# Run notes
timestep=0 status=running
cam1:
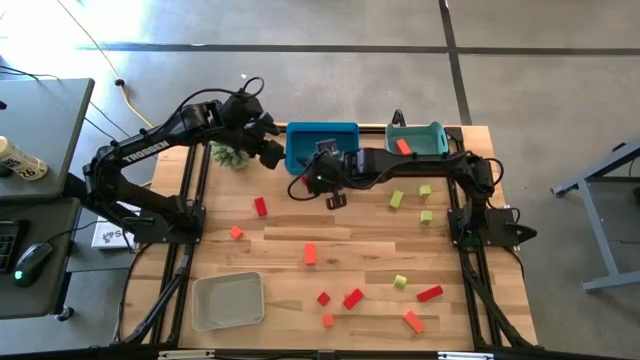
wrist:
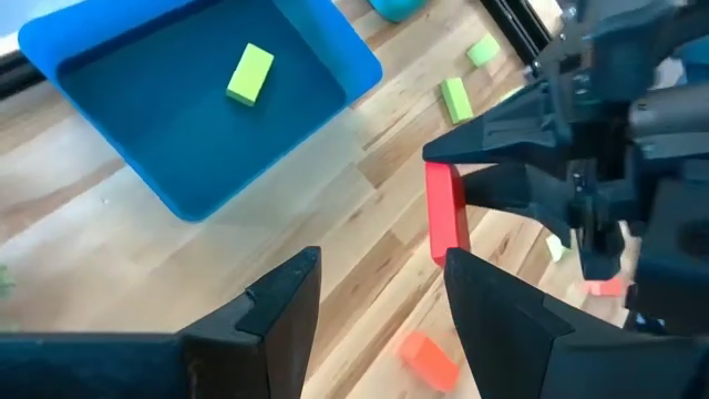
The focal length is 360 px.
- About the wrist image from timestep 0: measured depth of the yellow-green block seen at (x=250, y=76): 370 mm.
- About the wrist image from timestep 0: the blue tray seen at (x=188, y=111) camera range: 354 mm.
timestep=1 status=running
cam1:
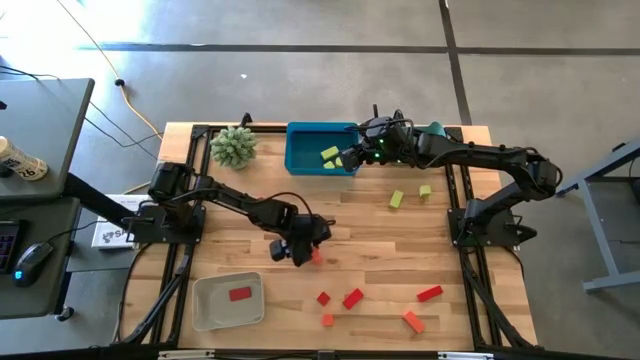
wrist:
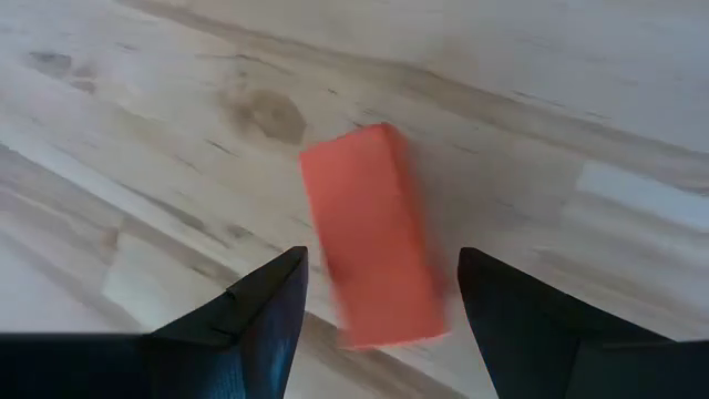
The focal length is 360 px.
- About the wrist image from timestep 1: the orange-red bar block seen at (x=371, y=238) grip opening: 30 mm.
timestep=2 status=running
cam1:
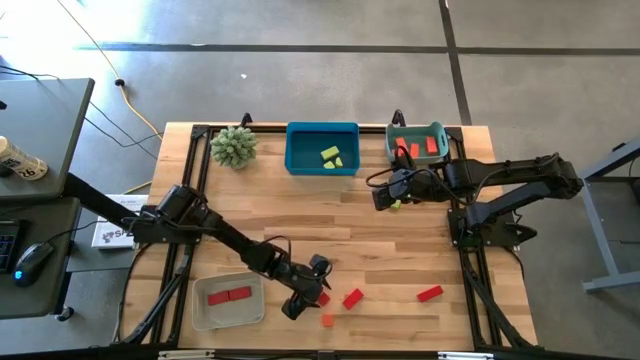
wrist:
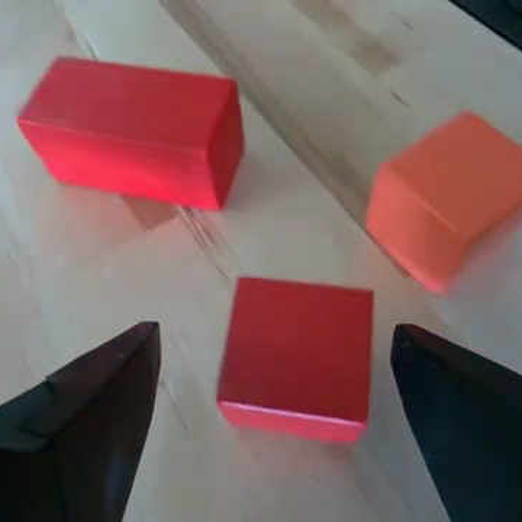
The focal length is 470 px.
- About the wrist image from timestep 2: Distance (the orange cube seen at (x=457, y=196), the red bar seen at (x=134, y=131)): 86 mm.
